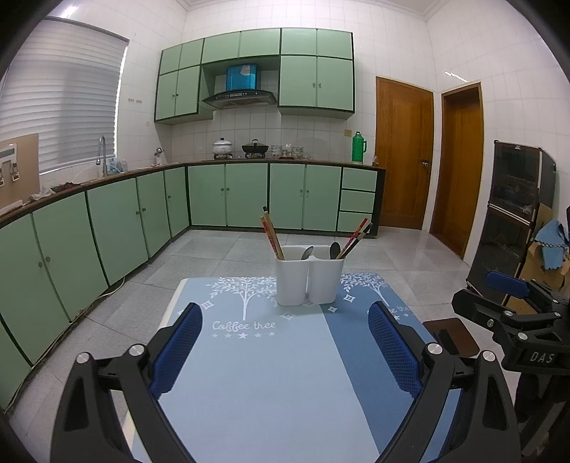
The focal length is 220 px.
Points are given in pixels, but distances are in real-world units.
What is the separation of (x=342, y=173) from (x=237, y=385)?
2.080 metres

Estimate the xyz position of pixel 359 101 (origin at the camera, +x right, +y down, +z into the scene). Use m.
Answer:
(0.919, -1.732, 2.173)

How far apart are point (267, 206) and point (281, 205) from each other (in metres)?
0.146

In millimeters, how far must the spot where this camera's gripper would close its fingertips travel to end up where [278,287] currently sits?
353

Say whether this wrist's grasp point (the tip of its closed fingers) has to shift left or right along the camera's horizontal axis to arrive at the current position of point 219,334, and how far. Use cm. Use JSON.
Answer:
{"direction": "left", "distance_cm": 12.9}

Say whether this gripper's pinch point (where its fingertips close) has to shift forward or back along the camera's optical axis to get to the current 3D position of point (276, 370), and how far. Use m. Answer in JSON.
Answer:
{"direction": "forward", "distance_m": 0.195}

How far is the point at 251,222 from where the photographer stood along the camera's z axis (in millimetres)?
2339

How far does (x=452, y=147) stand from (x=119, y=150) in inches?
154.87

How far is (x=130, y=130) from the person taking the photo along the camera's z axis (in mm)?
1694

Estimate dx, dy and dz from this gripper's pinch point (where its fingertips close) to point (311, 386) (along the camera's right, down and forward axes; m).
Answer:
(0.042, 0.197, 0.164)

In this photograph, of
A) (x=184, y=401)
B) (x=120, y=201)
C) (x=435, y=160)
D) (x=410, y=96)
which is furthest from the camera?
(x=435, y=160)

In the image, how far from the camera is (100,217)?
3.440 ft

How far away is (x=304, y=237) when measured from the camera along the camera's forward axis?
226.7 cm

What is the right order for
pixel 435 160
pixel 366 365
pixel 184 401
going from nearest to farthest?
pixel 184 401
pixel 366 365
pixel 435 160

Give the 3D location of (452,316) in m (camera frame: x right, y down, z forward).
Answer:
(1.117, 0.497, 1.076)

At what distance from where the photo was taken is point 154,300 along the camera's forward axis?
1196 mm

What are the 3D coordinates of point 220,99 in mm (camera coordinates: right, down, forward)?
(-691, -1537, 1909)

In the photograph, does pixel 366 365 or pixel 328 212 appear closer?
pixel 366 365

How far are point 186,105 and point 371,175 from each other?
2.176 meters

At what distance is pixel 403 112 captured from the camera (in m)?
2.149

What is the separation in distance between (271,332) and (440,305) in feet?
4.542

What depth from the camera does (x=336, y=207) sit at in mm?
2191

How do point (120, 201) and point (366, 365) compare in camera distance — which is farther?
point (120, 201)

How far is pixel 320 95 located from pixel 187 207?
1879 mm

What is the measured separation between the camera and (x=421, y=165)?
7.859ft

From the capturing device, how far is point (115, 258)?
1.213 metres

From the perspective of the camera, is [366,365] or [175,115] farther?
[175,115]
